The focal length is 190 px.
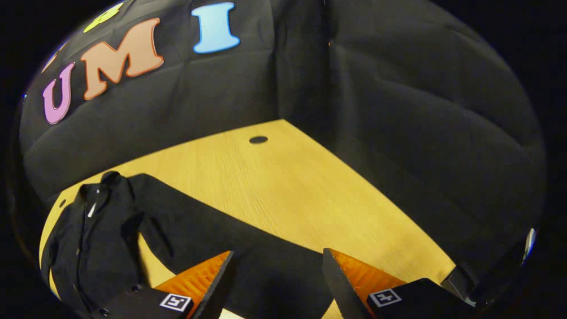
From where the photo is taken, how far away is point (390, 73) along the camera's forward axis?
60.2cm

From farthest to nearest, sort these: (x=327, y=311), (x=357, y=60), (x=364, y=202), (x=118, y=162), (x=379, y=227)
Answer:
(x=357, y=60)
(x=118, y=162)
(x=364, y=202)
(x=379, y=227)
(x=327, y=311)

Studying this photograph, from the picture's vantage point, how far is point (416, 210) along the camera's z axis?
682mm

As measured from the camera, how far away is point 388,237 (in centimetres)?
22.7

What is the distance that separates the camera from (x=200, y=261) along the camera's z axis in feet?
0.623

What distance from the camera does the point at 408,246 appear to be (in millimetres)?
206

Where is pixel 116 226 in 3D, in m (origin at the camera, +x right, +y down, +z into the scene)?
(-0.304, 0.118, 0.213)

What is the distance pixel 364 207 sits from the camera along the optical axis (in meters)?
0.290

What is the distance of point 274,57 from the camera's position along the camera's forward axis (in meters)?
0.700

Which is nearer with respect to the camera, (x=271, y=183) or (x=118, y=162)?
(x=271, y=183)

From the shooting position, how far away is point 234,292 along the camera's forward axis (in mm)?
156

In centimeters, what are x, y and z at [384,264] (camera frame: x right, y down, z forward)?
(13.9, 15.0, 18.4)

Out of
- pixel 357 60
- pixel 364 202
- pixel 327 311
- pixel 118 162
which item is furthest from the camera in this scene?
pixel 357 60

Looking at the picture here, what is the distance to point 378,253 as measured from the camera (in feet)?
0.664

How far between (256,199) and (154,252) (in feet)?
0.653

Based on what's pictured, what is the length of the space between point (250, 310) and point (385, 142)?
0.853 metres

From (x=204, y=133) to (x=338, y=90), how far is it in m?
0.683

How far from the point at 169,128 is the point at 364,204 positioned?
2.332ft

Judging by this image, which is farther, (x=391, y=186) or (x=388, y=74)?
(x=391, y=186)

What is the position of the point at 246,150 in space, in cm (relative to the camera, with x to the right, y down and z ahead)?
(-10.0, -3.2, 50.5)

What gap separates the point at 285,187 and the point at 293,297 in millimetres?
223

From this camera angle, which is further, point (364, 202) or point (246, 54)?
point (246, 54)

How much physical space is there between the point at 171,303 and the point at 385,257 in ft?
0.844
